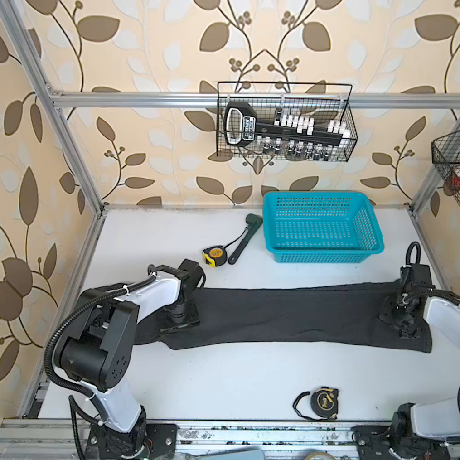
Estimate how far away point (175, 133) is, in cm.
103.2
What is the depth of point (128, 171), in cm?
115.1
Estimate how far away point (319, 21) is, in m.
0.80
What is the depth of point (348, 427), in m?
0.79
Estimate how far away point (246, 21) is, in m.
0.80
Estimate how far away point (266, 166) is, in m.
1.13
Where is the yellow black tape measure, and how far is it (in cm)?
(215, 256), 105.8 cm
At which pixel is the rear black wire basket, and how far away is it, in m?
(261, 119), 0.858 m
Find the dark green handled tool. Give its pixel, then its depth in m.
(253, 221), 1.167 m
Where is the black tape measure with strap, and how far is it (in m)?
(325, 402), 0.785 m
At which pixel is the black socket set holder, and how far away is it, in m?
(277, 134), 0.872 m
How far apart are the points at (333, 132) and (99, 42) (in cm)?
63.2
